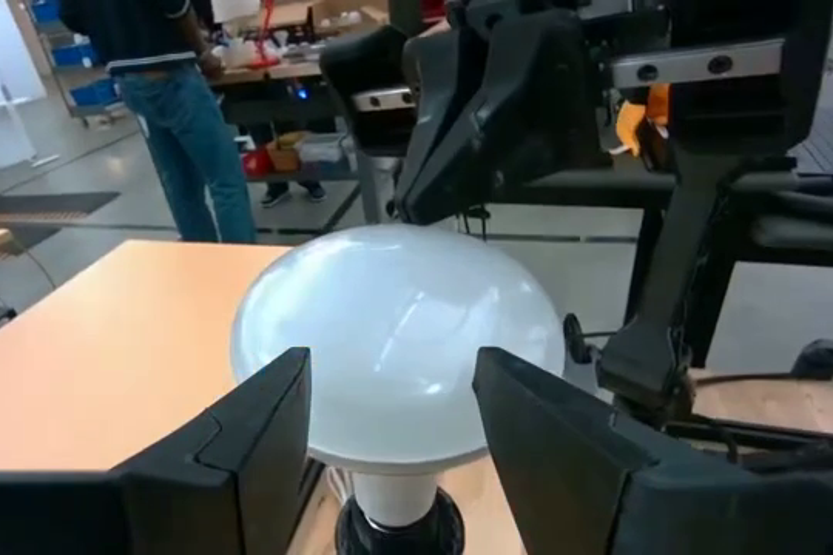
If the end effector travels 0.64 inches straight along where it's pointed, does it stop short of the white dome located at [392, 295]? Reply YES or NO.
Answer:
YES
